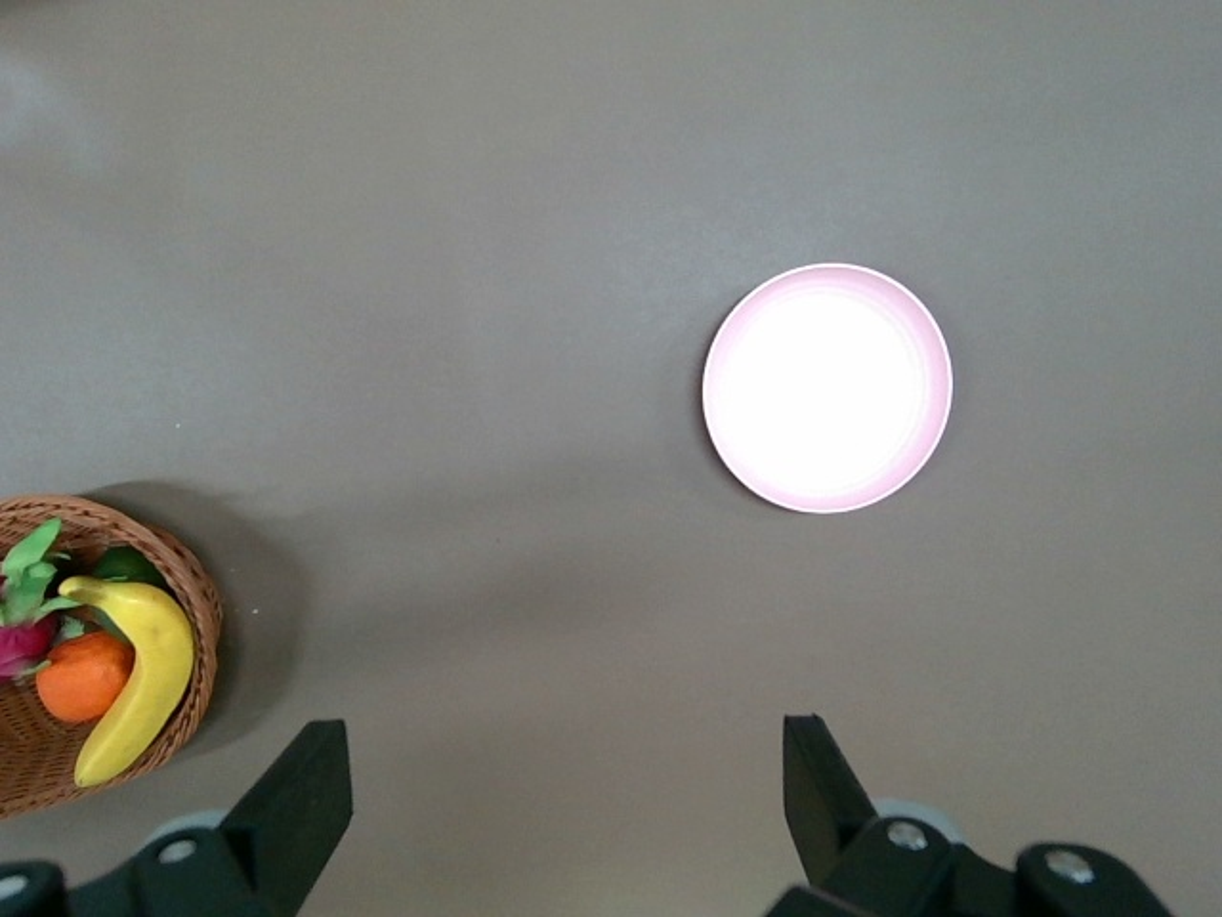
Roughly where is the banana relative to the camera, in inches? Use x right, y down, z forward for the axes and give x, y, z.
[-13.2, 4.5, 20.8]
